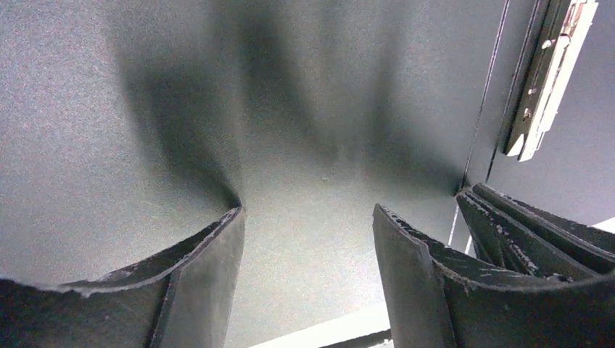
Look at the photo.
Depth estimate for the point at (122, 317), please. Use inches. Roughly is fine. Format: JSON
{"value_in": 2}
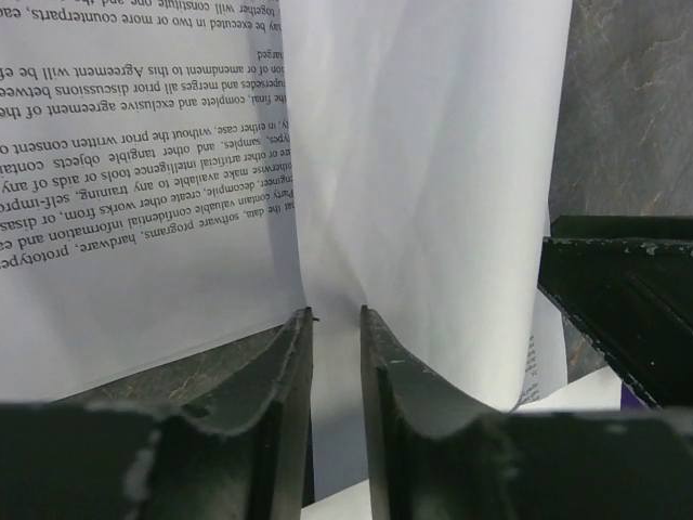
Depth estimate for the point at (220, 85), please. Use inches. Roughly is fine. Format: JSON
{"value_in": 5}
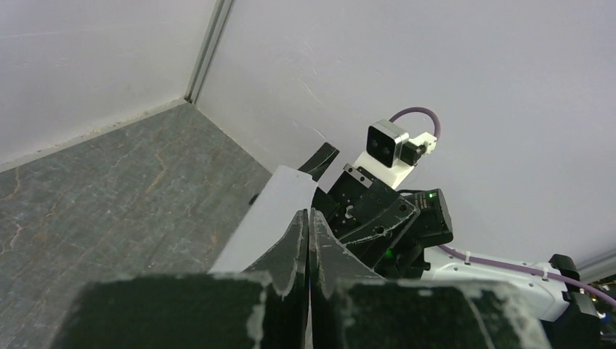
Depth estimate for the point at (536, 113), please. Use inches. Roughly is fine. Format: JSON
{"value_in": 24}
